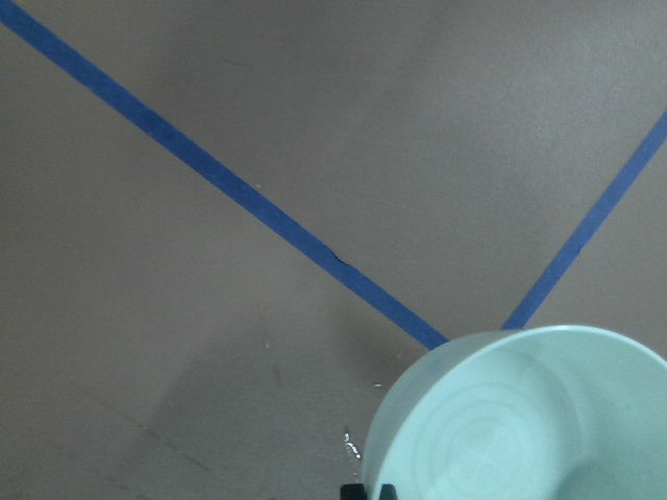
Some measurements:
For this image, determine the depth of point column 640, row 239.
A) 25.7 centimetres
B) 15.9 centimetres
A) 25.7 centimetres

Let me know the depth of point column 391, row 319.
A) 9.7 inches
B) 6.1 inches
A) 9.7 inches

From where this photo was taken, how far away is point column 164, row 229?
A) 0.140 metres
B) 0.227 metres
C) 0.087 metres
B) 0.227 metres

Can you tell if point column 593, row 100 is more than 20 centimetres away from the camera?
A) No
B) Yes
B) Yes

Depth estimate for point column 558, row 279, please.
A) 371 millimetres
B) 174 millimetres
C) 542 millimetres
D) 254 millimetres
D) 254 millimetres

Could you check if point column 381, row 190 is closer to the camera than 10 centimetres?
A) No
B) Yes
A) No

